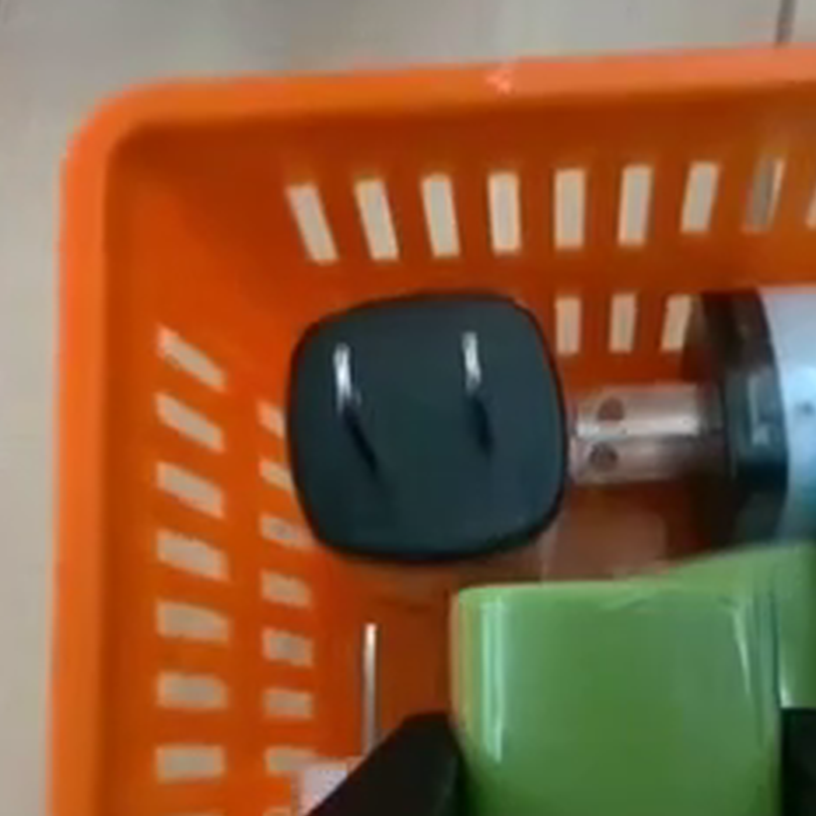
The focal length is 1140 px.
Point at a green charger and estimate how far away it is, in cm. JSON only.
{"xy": [618, 758], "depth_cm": 8.6}
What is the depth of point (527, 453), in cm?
11.7
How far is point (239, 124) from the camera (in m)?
0.105
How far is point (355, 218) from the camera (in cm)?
11.7
